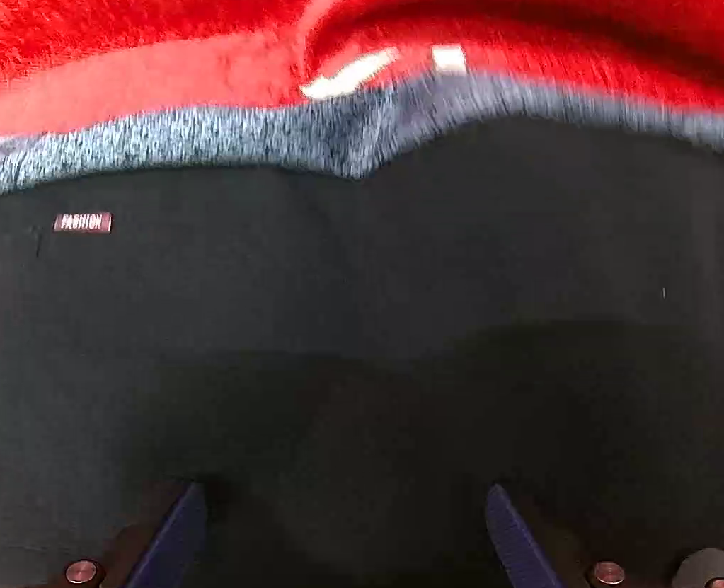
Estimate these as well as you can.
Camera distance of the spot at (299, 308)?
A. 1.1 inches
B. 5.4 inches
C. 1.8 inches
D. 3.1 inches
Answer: B
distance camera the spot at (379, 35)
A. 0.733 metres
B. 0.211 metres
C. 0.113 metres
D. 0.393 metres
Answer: B
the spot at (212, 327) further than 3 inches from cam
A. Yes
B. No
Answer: A
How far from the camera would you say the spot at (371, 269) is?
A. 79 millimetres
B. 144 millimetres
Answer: B
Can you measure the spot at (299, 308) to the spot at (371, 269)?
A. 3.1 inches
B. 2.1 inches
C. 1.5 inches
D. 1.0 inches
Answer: D
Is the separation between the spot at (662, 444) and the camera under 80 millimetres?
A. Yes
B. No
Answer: B
